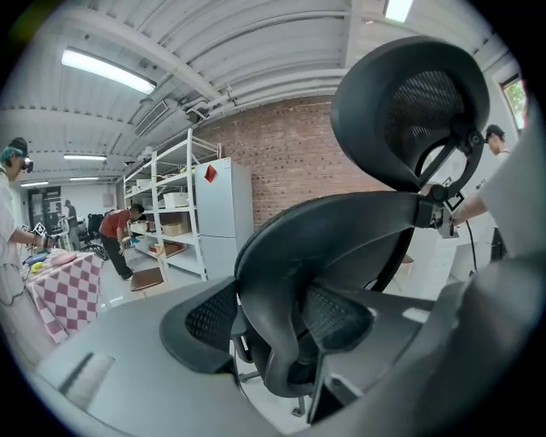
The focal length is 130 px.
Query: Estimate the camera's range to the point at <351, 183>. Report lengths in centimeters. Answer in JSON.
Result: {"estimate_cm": 145.3}
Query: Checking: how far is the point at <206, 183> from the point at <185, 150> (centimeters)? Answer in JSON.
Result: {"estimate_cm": 77.8}
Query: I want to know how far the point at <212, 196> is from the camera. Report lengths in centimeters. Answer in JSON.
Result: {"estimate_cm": 134.5}
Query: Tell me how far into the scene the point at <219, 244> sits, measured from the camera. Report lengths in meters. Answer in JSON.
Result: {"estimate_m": 1.425}
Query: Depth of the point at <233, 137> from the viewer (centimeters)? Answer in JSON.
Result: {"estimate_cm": 183.7}
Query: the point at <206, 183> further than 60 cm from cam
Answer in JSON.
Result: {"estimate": true}
